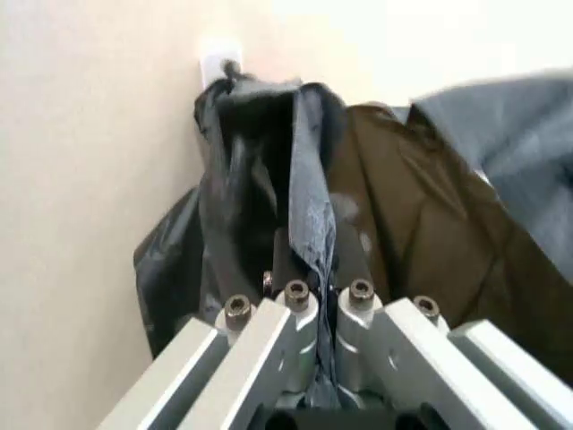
Prompt: Estimate the distance between the camera and the spot at 80,40. I need it in centimetres. Roughly is fine.
Response: 28 centimetres

Prompt: What's the depth of the spot at 80,385 in this frame? I need it in centimetres. Roughly is fine.
Response: 36 centimetres

Prompt: Please report the distance between the lens and the spot at 62,344. I need it in centimetres. Roughly is fine.
Response: 34 centimetres

Prompt: Is the spot at 104,150 in front of the spot at 376,25, as seen from the camera? (Y/N)
Response: Y

Prompt: What's the depth of the spot at 94,125 in this frame? I need it in centimetres. Roughly is fine.
Response: 30 centimetres

Prompt: What depth would a depth sensor at the camera report for the spot at 126,246? I need it in centimetres. Roughly is fine.
Response: 35 centimetres

Prompt: Between the spot at 62,344 and the spot at 94,125, what's the distance? I need it in centimetres. Roughly is fine.
Response: 20 centimetres

